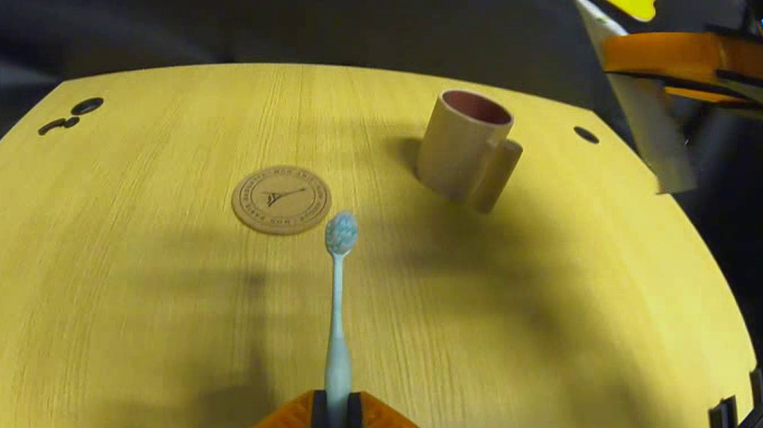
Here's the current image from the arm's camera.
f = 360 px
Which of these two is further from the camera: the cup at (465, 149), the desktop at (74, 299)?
cup
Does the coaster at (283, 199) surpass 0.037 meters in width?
yes
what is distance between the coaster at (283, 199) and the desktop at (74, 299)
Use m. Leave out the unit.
0.193
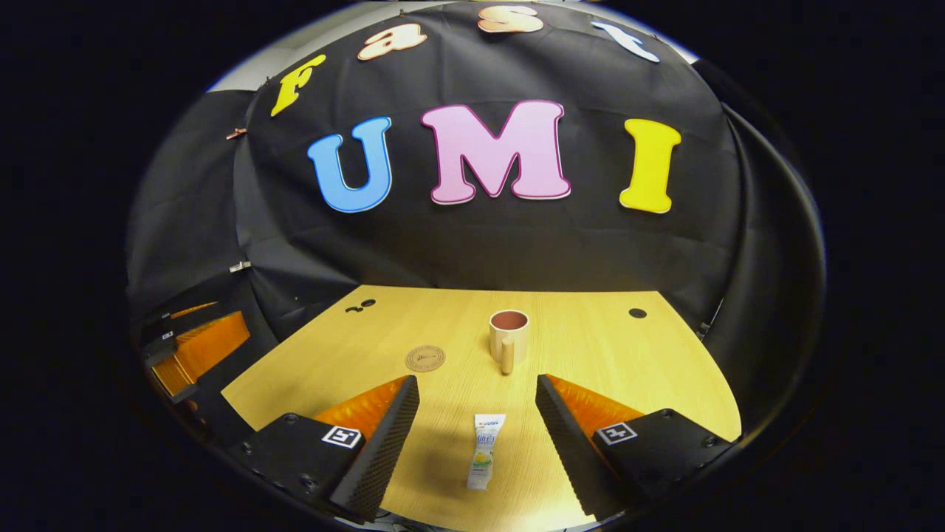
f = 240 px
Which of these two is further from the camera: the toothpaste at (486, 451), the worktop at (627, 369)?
worktop
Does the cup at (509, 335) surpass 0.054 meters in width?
yes
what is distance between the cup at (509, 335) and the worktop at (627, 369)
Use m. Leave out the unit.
0.260
